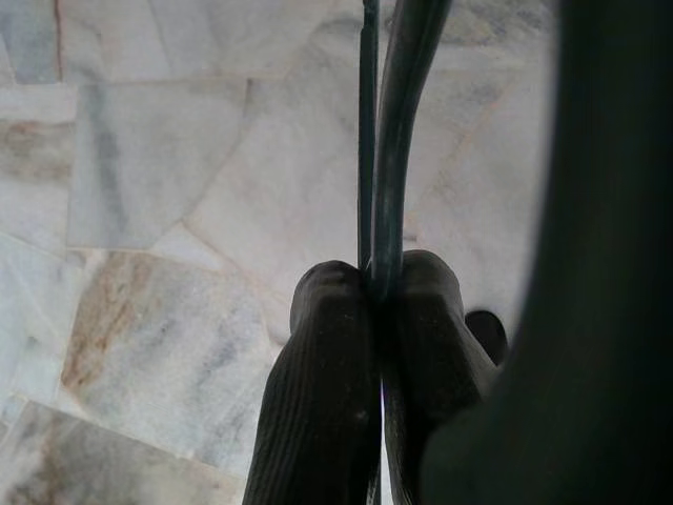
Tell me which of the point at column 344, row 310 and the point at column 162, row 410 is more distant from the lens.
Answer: The point at column 162, row 410
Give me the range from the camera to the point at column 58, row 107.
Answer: About 845 millimetres
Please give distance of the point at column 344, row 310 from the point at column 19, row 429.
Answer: About 1010 millimetres
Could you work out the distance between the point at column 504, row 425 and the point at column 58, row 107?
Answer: About 1022 millimetres
